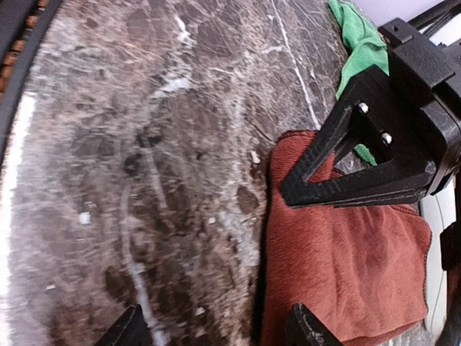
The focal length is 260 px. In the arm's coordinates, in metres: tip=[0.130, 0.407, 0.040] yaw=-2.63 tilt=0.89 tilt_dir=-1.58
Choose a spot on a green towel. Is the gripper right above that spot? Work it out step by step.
Green towel: at (362, 38)
Going straight down, the gripper lands at: (185, 306)
Gap right in the picture ≈ 0.233 m
Gap up in the picture ≈ 0.300 m
Picture right, in the arm's axes = (cos(yaw), sin(yaw)) = (cos(-2.63), sin(-2.63)) = (-0.872, -0.490)
Picture up, in the arm's axes = (-sin(yaw), cos(yaw)) = (0.490, -0.872)
Move = gap right × picture right + gap up × picture up = 0.233 × (-0.872, -0.490) + 0.300 × (0.490, -0.872) = (-0.056, -0.376) m
Target = tip + move = (0.130, 0.407) + (-0.056, -0.376) = (0.074, 0.031) m
Distance to move = √((-0.056)² + (-0.376)²) = 0.380 m
Lined up (within 0.02 m)? 0.380 ≥ 0.02, so no
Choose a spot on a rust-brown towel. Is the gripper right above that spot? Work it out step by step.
Rust-brown towel: at (351, 262)
Going straight down, the gripper lands at: (185, 306)
Gap right in the picture ≈ 0.117 m
Gap up in the picture ≈ 0.017 m
Picture right, in the arm's axes = (cos(yaw), sin(yaw)) = (cos(-2.63), sin(-2.63)) = (-0.872, -0.490)
Picture up, in the arm's axes = (-sin(yaw), cos(yaw)) = (0.490, -0.872)
Move = gap right × picture right + gap up × picture up = 0.117 × (-0.872, -0.490) + 0.017 × (0.490, -0.872) = (-0.094, -0.072) m
Target = tip + move = (0.130, 0.407) + (-0.094, -0.072) = (0.036, 0.335) m
Distance to move = √((-0.094)² + (-0.072)²) = 0.118 m
Lined up (within 0.02 m)? 0.118 ≥ 0.02, so no
